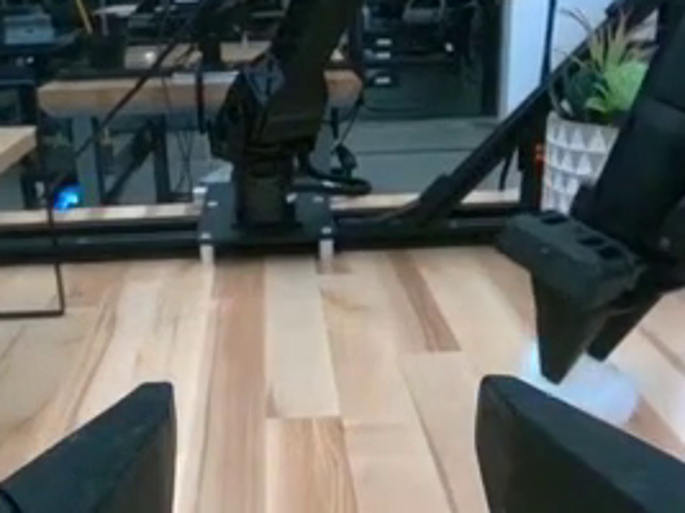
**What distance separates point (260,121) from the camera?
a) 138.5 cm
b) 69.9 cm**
b)

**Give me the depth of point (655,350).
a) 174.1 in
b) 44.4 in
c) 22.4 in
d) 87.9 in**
c)

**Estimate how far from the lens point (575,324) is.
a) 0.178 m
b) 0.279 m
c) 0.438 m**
c)

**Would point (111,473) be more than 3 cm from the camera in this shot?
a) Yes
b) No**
a)

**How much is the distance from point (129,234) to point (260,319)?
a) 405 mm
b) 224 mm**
b)

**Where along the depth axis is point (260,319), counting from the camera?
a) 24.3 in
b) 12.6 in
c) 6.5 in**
a)

